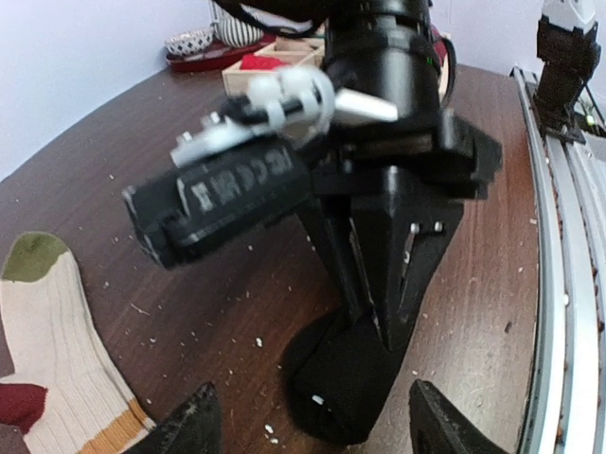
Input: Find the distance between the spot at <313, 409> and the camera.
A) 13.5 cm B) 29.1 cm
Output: A) 13.5 cm
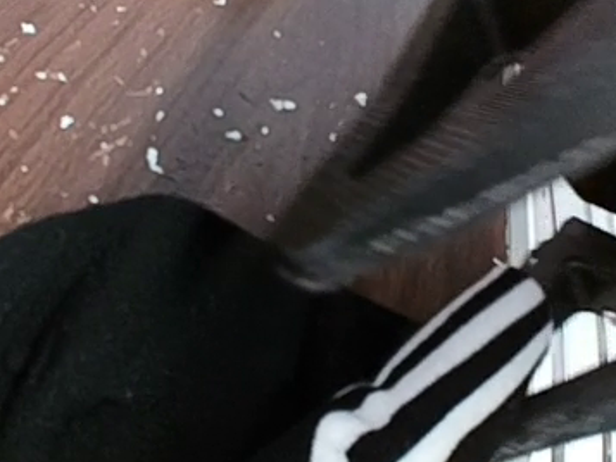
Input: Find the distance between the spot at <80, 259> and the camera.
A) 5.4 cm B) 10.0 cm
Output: B) 10.0 cm
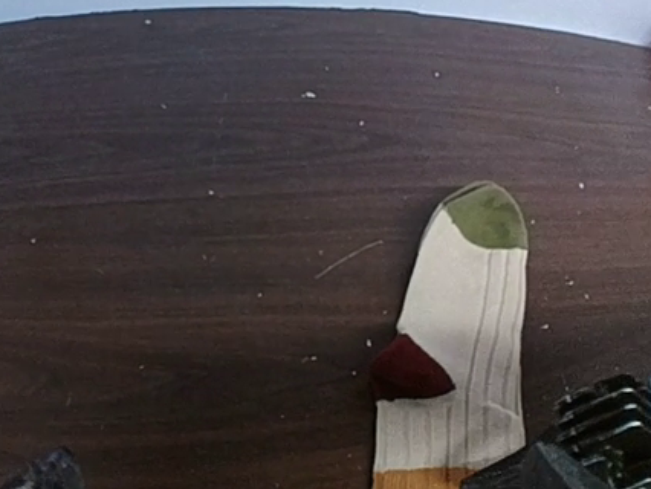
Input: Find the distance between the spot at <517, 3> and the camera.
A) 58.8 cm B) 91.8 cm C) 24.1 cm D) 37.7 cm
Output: A) 58.8 cm
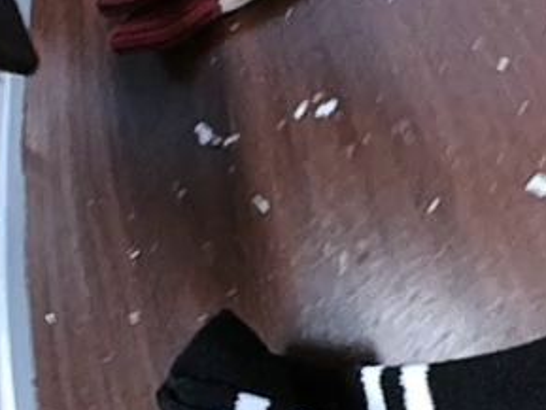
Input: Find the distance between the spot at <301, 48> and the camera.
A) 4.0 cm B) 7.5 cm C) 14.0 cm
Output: C) 14.0 cm
